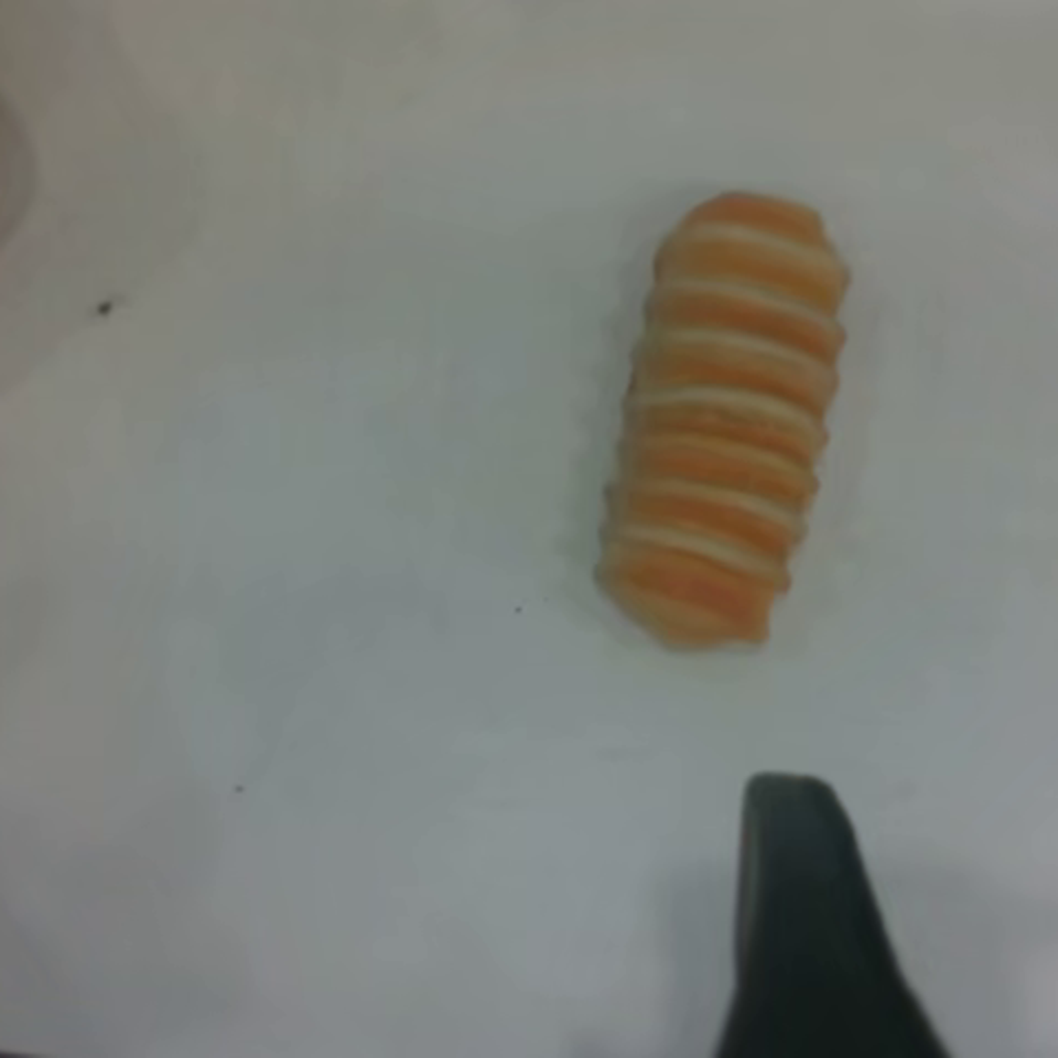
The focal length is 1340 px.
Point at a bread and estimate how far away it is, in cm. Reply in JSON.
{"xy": [726, 419], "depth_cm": 39.6}
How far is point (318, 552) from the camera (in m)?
0.436
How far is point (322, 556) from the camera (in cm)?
43.5
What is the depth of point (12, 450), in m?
0.449
